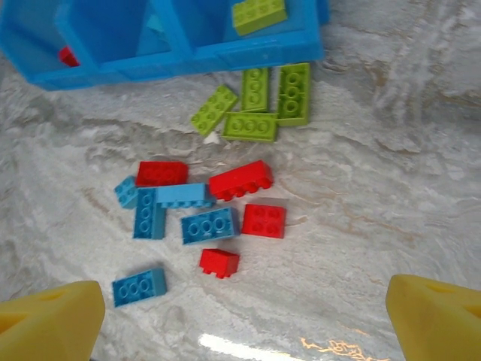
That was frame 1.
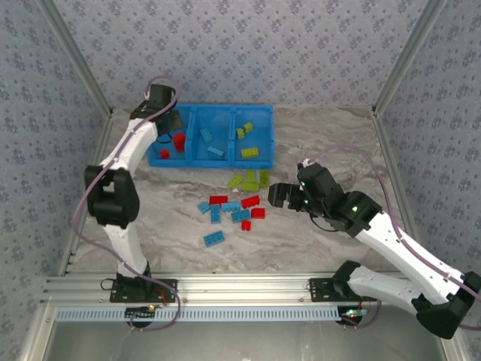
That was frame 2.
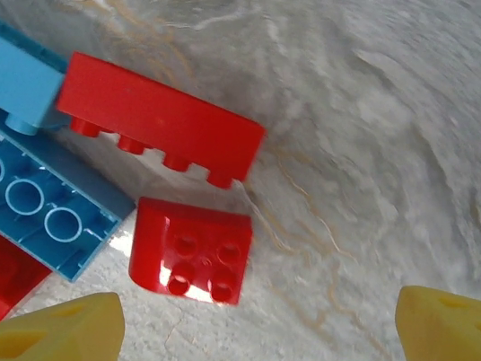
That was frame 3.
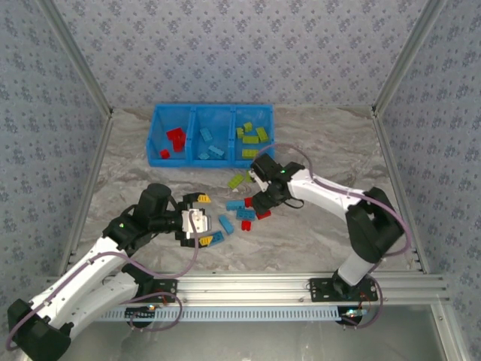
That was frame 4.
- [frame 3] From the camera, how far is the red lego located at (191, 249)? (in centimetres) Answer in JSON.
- {"value_cm": 13.2}
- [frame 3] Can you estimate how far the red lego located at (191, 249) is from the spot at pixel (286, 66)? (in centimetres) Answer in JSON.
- {"value_cm": 8.0}
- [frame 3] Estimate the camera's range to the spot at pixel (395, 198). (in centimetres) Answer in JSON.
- {"value_cm": 15.0}
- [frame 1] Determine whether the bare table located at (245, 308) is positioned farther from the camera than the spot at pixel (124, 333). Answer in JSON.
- {"value": false}
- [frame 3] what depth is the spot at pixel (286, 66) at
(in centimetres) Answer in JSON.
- {"value_cm": 13.8}
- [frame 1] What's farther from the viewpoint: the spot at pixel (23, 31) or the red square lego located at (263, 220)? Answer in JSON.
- {"value": "spot at pixel (23, 31)"}
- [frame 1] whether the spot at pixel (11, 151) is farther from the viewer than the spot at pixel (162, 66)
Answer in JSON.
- {"value": true}
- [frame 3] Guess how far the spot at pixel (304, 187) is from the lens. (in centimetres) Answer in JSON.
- {"value_cm": 14.8}
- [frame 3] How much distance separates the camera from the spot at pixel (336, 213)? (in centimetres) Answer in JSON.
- {"value_cm": 15.1}
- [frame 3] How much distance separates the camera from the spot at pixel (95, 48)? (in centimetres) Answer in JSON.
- {"value_cm": 13.6}
